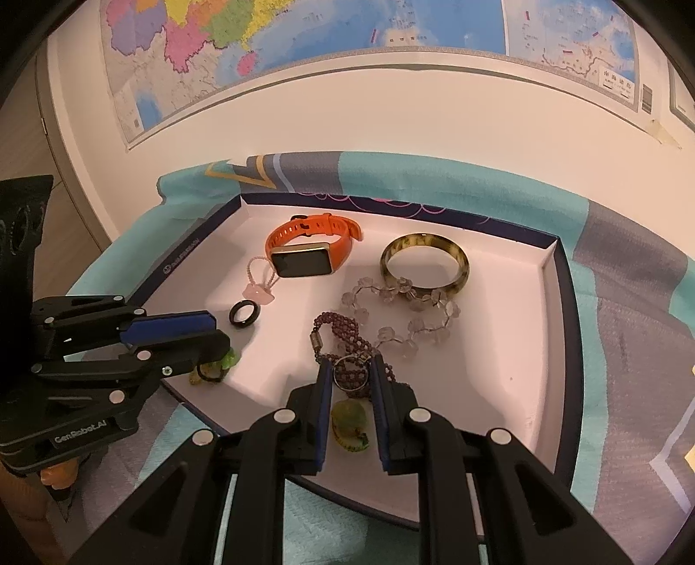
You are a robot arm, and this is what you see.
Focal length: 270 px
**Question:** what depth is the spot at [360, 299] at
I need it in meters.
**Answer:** About 0.167 m.

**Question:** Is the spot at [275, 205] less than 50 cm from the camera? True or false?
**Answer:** True.

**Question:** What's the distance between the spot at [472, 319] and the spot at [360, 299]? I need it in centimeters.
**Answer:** About 7.1 cm.

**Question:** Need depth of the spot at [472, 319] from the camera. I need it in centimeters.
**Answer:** About 14.7 cm.

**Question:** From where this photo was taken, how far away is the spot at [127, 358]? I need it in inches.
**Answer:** About 3.3 in.

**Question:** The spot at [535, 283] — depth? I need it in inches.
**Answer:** About 6.1 in.

